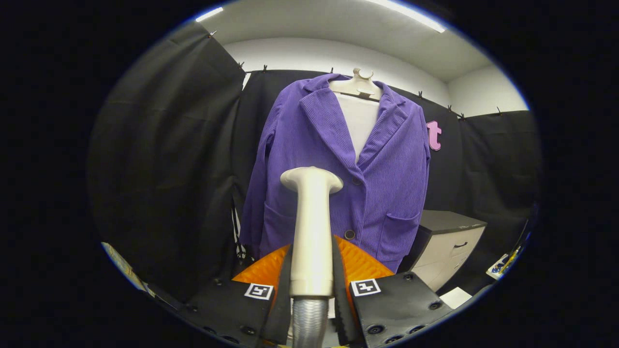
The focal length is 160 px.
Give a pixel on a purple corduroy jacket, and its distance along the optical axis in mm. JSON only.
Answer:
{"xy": [333, 164], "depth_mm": 313}

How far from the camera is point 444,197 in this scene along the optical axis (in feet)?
3.365

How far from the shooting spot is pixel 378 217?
314 mm

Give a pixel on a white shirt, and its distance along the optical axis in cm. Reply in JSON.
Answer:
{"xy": [360, 127], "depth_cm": 33.6}

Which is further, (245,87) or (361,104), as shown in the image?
(245,87)

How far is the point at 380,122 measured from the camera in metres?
0.322

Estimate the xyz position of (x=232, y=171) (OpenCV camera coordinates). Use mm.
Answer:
(-595, -75, 1053)

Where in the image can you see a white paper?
[457, 297]

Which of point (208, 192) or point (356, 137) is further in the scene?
point (208, 192)

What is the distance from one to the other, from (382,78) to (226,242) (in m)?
2.641

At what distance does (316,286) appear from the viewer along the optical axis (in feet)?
0.232

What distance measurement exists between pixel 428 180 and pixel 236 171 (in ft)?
4.867

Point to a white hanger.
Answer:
[356, 85]

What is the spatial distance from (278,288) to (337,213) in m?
0.263

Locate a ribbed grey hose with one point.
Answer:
(308, 320)

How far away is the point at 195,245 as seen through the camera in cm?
67.5

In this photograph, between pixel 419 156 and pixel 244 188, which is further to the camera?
pixel 244 188

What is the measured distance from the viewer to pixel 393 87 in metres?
1.022

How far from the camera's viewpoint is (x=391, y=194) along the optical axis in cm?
31.9

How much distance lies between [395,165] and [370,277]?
31.6 centimetres

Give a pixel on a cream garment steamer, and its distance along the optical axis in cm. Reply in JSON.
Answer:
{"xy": [311, 227], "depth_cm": 11.9}

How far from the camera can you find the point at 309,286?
0.071m

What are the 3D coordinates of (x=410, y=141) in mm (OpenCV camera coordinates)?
(243, -112, 334)
